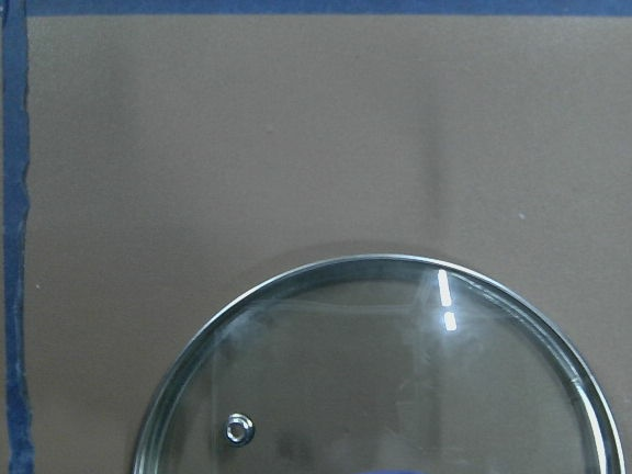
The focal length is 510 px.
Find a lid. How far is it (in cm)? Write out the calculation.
Location: (357, 364)
Endpoints: (158, 390), (599, 390)
Size in the image = 599 - 158 = 441 px
Actual size: about 16.1 cm
Distance = focal length * actual size / size in the image = 510 * 16.1 / 441 = 18.6 cm
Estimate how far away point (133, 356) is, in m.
0.186
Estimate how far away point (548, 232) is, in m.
0.187
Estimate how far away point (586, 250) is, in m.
0.187
